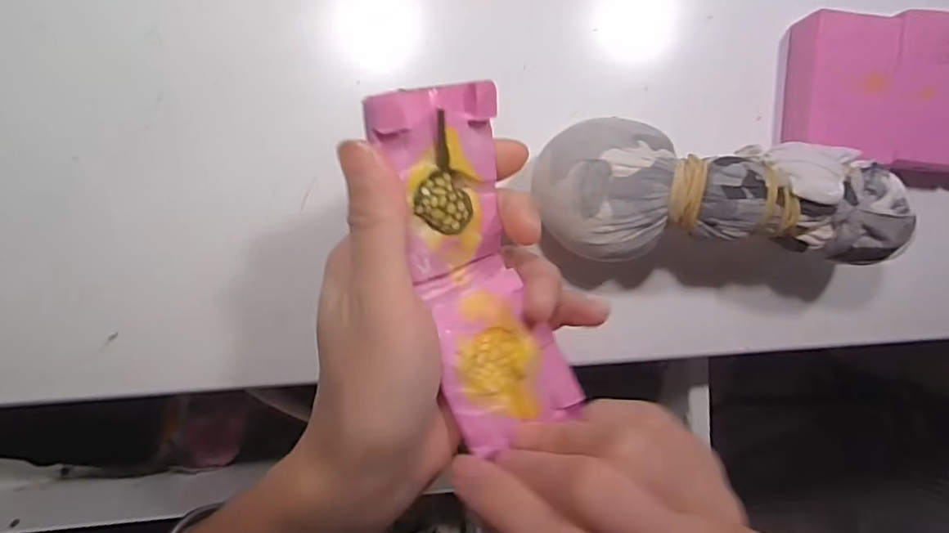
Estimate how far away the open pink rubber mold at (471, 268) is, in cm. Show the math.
Opposite edges: (399, 90), (502, 449)
Real size ≈ 13.0 cm
Apparent size = √((502 − 399)² + (449 − 90)²) = 373 px
Focal length ≈ 550 px
Depth = focal length × real size ÷ apparent size = 550 × 13.0 ÷ 373 = 19.2 cm
